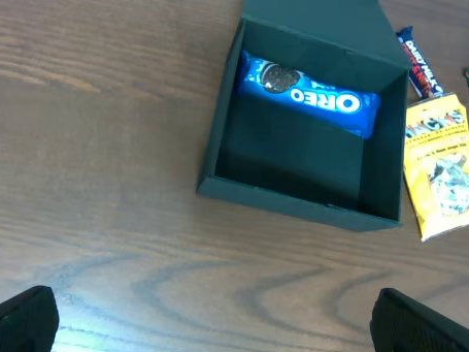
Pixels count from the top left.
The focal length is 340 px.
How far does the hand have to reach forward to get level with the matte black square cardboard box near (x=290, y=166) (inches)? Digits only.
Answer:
12.0
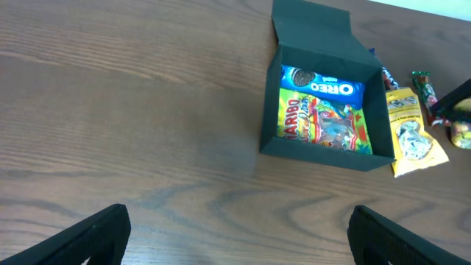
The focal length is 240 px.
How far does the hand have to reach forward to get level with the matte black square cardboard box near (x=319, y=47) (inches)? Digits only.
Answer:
15.8
